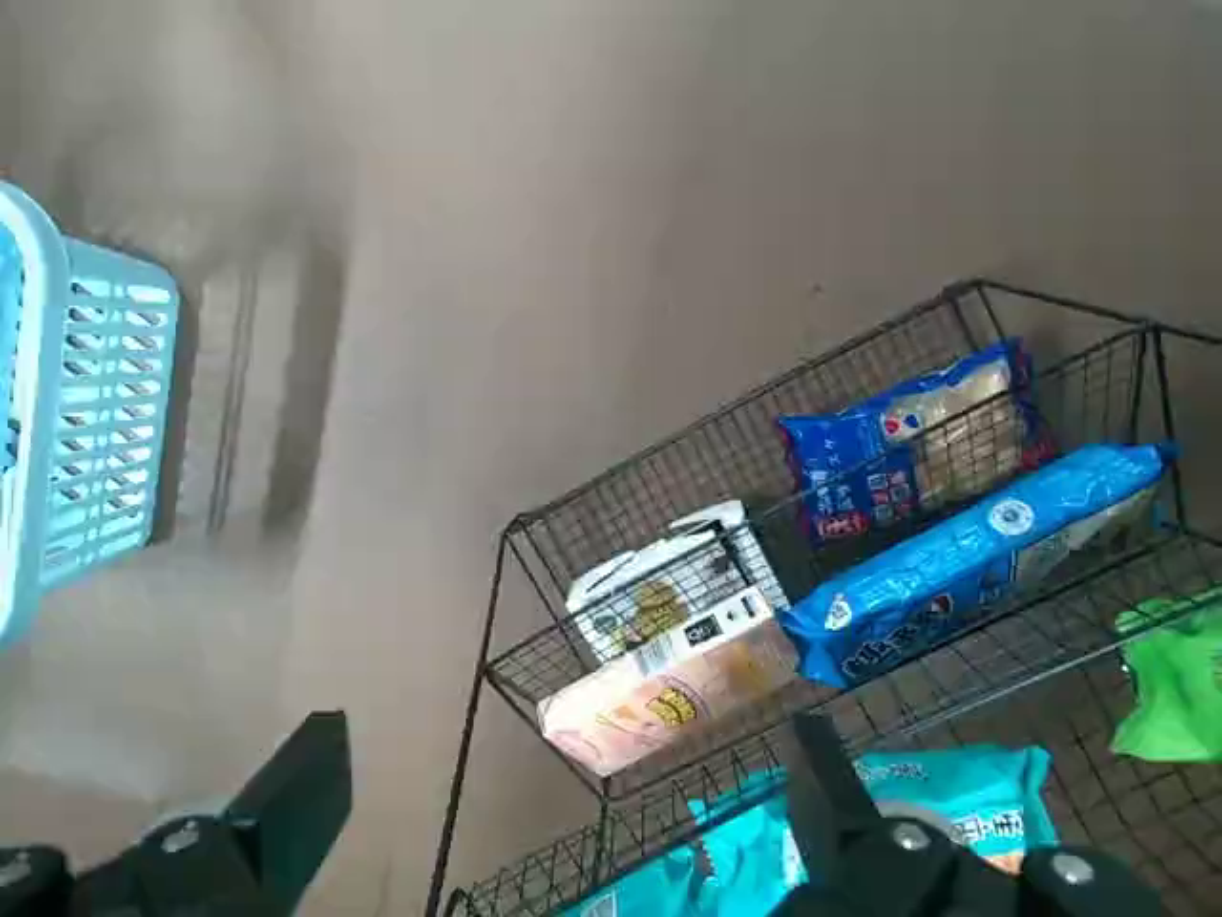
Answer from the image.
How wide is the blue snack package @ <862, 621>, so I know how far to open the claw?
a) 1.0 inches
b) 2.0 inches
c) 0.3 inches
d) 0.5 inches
b) 2.0 inches

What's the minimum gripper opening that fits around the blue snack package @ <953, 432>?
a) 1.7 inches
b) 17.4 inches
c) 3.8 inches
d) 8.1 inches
c) 3.8 inches

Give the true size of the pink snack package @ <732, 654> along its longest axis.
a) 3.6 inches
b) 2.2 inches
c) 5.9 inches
c) 5.9 inches

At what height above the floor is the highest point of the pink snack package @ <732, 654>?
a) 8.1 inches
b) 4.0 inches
a) 8.1 inches

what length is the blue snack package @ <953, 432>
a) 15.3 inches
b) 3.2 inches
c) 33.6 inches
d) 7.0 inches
d) 7.0 inches

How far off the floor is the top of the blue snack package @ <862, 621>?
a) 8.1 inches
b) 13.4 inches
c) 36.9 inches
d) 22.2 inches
a) 8.1 inches

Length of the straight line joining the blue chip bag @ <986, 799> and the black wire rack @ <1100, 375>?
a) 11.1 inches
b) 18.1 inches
b) 18.1 inches

